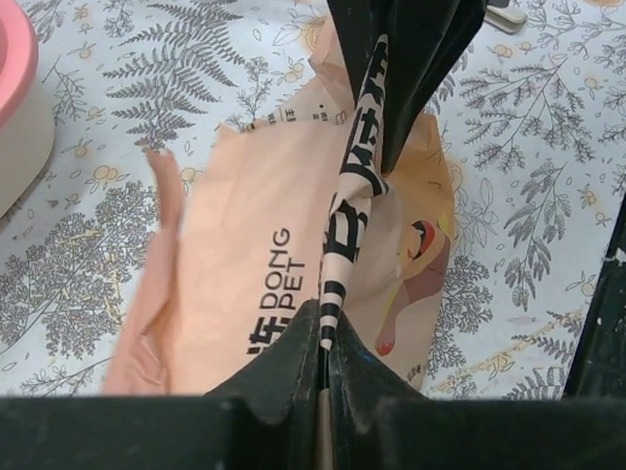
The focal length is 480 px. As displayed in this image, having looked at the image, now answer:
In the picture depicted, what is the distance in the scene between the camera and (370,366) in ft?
0.304

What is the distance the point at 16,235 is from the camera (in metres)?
0.314

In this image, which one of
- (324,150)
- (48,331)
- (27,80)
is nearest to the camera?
(324,150)

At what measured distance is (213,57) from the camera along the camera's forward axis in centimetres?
36.5

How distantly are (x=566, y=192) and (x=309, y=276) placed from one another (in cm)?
22.8

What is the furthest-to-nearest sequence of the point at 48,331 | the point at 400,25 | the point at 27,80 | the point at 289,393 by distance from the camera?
1. the point at 48,331
2. the point at 27,80
3. the point at 400,25
4. the point at 289,393

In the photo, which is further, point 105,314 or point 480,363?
point 105,314

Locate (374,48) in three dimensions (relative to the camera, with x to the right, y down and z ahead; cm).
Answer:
(2.1, -6.5, 16.8)

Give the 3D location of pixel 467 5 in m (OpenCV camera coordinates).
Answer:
(0.059, -0.088, 0.183)

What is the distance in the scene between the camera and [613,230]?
30.0 cm

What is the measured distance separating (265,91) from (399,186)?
6.59 inches

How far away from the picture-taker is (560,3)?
37.4 centimetres

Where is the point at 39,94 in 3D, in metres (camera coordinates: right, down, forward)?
(-0.165, -0.085, 0.294)

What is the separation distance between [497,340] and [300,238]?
6.51 inches

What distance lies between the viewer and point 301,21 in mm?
376

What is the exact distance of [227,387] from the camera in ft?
0.273

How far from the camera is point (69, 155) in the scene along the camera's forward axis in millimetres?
337

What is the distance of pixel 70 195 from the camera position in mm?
324

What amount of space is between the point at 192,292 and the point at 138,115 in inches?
8.67

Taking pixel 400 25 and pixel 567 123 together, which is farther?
pixel 567 123

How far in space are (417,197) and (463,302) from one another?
91 mm

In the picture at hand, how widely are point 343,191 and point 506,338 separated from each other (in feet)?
0.626

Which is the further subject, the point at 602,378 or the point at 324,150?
the point at 602,378
